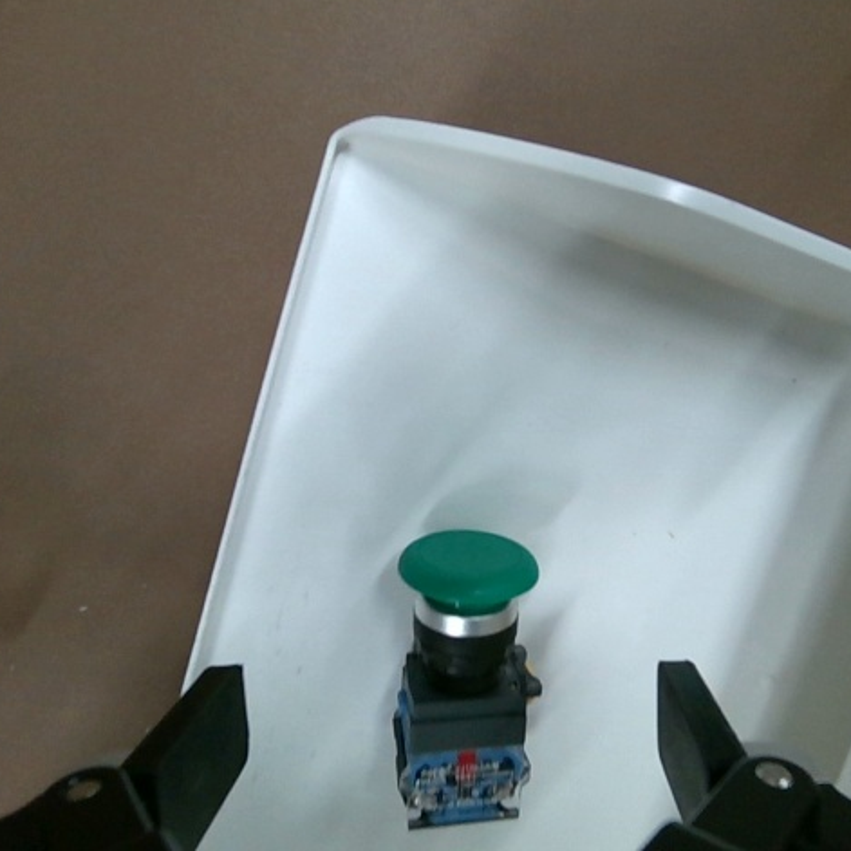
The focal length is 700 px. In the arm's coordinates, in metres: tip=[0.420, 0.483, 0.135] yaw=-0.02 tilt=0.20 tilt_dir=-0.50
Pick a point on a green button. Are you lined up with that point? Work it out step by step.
Green button: at (467, 571)
Where the gripper would land: (442, 634)
Gap right in the image ≈ 0.008 m
Gap up in the image ≈ 0.015 m
Image right, in the arm's axes = (cos(yaw), sin(yaw)) = (cos(-0.02), sin(-0.02)) = (1.000, -0.020)
Image up, in the arm's axes = (-sin(yaw), cos(yaw)) = (0.020, 1.000)
Move = gap right × image right + gap up × image up = 0.008 × (1.000, -0.020) + 0.015 × (0.020, 1.000) = (0.008, 0.015) m
Target = tip + move = (0.420, 0.483) + (0.008, 0.015) = (0.428, 0.498) m
Length of the move = √(0.008² + 0.015²) = 0.017 m
Lined up (within 0.02 m)? 0.017 < 0.02, so yes
